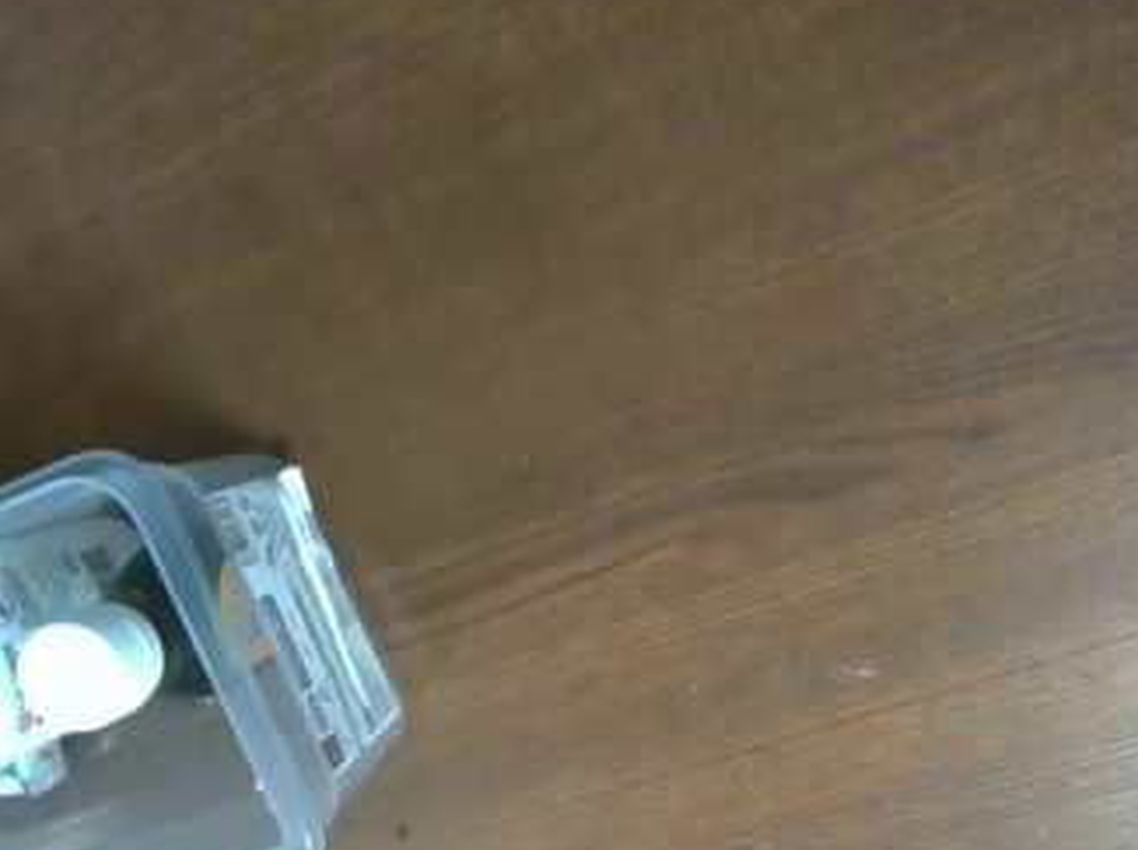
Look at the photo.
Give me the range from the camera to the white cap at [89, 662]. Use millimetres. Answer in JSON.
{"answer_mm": 286}
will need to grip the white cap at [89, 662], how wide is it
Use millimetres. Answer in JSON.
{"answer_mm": 36}
